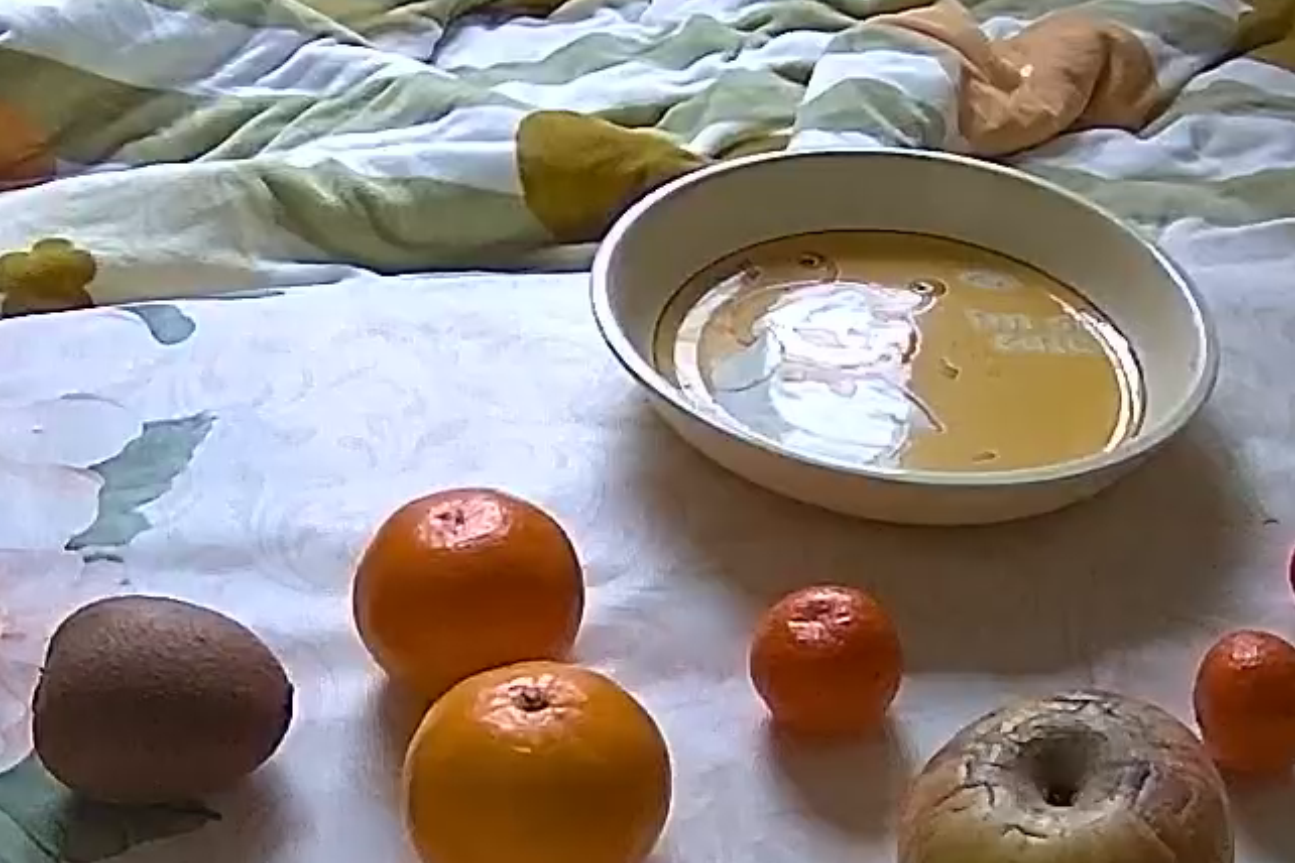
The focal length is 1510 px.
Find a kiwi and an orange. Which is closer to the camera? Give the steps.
Kiwi: pixel (160, 698), depth: about 34.0 cm
Orange: pixel (533, 785), depth: about 30.3 cm
Depths: 30.3 < 34.0
Answer: orange
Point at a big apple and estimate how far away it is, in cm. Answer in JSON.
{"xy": [1064, 845], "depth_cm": 26.2}
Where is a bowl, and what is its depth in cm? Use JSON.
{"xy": [902, 490], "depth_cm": 37.7}
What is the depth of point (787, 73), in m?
1.002
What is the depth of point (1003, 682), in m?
0.366
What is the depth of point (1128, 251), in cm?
45.7
